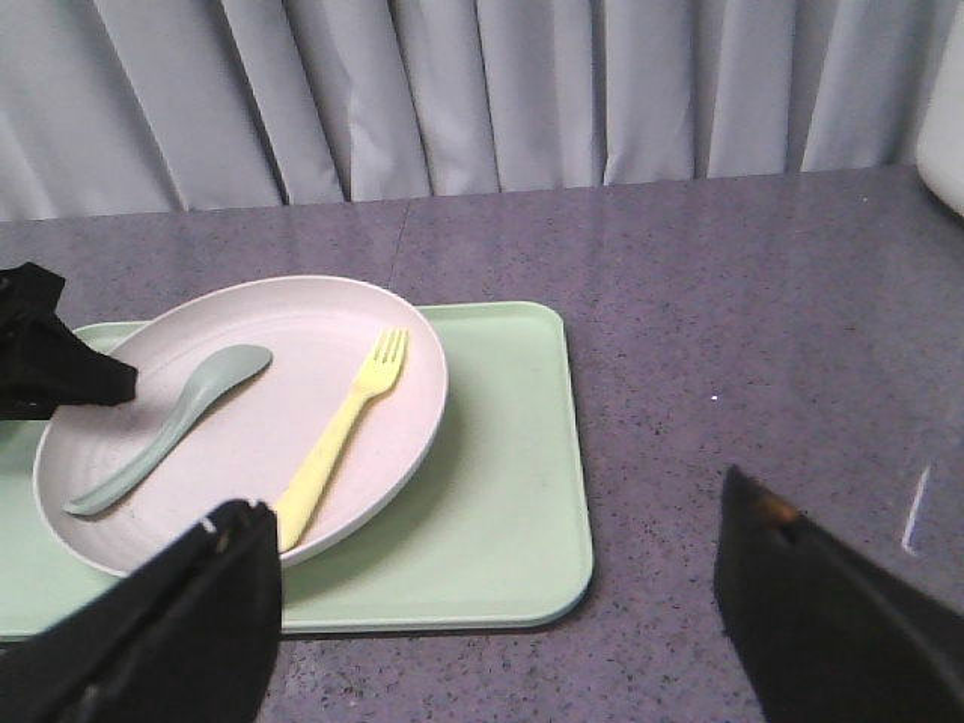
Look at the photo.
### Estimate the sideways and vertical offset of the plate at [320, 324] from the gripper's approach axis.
Left: 11.6 cm, then down: 9.9 cm.

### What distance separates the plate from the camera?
52.0 cm.

